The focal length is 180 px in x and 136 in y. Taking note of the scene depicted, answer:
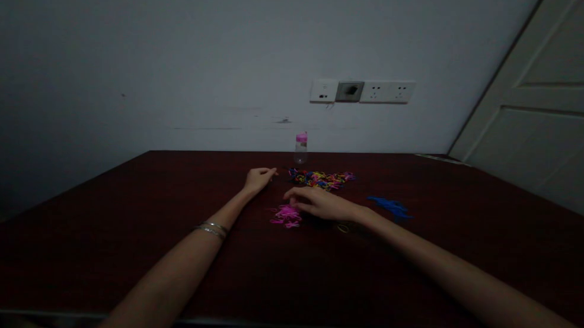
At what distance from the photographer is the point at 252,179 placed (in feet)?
1.472

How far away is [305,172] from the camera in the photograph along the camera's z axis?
570 millimetres

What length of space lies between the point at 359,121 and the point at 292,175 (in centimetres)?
37.4

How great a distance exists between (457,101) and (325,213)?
721 mm

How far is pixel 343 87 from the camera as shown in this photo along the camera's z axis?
591 millimetres

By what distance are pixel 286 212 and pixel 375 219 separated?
0.565ft

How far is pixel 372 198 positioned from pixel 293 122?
16.70 inches

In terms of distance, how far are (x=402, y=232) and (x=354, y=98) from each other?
542 mm

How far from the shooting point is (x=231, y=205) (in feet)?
1.194

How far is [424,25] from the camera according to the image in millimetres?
526

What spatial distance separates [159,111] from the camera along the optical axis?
2.006 ft

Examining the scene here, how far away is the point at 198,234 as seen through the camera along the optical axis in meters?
0.290

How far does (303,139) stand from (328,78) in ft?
0.918

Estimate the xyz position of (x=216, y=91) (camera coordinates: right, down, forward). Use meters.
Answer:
(-0.268, -0.336, 0.597)

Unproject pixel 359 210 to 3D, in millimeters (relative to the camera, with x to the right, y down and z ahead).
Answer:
(108, 97, 317)

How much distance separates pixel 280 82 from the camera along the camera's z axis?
23.22 inches

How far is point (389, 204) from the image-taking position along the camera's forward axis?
1.457 feet

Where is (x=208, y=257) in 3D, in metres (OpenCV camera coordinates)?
(-0.125, 0.182, 0.282)
